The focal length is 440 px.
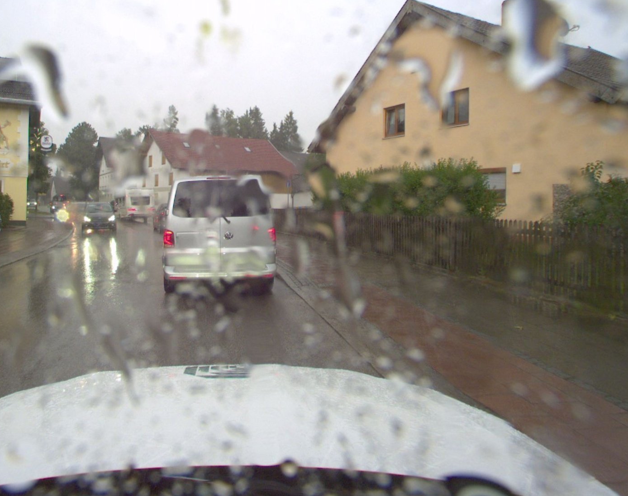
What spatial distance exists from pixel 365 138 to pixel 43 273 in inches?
545

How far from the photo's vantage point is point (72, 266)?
32.4 feet

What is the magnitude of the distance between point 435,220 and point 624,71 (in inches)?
505

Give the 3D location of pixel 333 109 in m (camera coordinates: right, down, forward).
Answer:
(0.74, -6.02, 19.52)

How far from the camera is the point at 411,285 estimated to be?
7.81 meters

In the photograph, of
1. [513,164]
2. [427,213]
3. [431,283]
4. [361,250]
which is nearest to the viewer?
[431,283]

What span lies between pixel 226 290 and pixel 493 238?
452 centimetres

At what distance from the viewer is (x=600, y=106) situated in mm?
12552

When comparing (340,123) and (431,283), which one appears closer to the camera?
(431,283)

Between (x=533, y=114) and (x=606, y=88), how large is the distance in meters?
2.05

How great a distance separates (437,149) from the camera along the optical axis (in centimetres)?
1626

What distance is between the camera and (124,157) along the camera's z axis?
6381 centimetres

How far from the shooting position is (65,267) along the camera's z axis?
9829mm

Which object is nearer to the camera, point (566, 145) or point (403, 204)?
point (403, 204)

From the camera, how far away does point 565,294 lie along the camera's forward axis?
6837 millimetres

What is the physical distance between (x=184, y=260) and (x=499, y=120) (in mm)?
11640

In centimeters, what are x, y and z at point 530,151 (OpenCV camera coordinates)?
(590, -278, 1393)

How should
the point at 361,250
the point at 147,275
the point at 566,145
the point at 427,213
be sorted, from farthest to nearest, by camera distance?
the point at 566,145 → the point at 361,250 → the point at 427,213 → the point at 147,275

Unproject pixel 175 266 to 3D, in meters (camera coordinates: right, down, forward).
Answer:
(-2.09, 0.28, 6.38)

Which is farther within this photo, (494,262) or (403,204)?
(403,204)

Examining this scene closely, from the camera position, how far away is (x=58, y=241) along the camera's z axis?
54.5 ft

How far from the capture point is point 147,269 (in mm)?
6291

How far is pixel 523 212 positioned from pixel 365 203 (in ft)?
15.6
